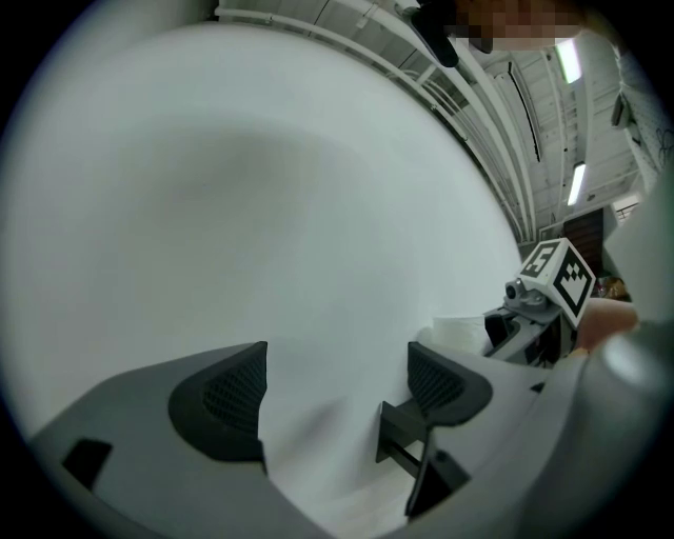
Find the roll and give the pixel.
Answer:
[459, 335]

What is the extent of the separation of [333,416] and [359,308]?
0.111 m

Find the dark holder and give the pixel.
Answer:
(405, 441)

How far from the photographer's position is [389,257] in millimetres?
190

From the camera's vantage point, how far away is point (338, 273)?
159 mm

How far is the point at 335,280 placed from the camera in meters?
0.155

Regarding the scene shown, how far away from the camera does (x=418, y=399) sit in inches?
2.45

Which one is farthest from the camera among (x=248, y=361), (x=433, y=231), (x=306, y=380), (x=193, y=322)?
(x=433, y=231)

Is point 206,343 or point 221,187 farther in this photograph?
point 221,187

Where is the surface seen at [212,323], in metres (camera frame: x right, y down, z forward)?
(-0.094, 0.041, 0.098)

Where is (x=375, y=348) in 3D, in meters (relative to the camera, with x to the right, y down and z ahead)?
(0.040, 0.086, 0.157)

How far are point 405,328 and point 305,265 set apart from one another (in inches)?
5.58

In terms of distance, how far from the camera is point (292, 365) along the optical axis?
0.117m

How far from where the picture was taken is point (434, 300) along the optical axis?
21.4 centimetres

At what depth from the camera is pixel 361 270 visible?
171mm

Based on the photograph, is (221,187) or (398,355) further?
(398,355)

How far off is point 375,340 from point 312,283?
3.60 inches

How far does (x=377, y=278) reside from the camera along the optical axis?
17.7cm

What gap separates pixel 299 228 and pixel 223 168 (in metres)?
0.104
